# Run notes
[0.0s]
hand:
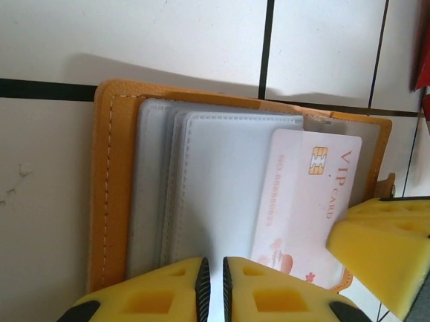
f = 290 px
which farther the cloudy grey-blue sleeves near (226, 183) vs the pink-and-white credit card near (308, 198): The pink-and-white credit card
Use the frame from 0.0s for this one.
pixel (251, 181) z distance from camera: 3.8 in
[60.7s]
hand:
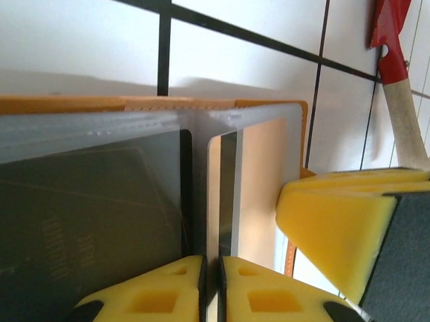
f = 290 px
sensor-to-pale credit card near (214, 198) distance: 3.3 in
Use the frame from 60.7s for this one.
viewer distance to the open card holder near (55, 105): 2.3 in
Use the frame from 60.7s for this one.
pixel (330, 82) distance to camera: 6.6 in
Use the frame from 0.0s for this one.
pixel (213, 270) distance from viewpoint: 3.8 in
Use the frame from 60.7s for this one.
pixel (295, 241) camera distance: 4.3 in
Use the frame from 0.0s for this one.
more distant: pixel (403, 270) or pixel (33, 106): Pixel (403, 270)
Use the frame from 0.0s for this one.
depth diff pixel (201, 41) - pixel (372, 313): -7.0 in
